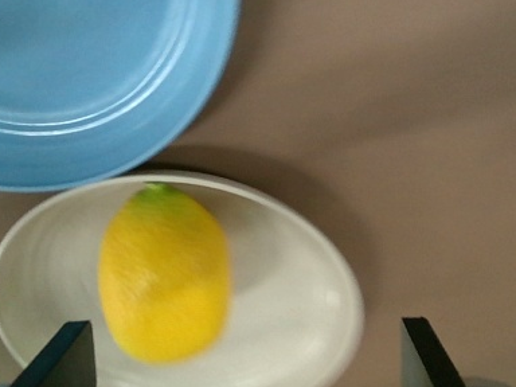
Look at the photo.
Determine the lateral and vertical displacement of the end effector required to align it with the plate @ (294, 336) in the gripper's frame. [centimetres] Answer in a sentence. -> Move 1.8 centimetres to the right and 7.5 centimetres down to align with the plate @ (294, 336).
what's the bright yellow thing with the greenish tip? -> it looks like a lemon.
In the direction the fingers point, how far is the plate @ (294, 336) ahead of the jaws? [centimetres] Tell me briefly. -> The plate @ (294, 336): 13.6 centimetres.
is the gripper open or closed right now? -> it's open, with its two fingers spread apart.
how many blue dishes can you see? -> just one
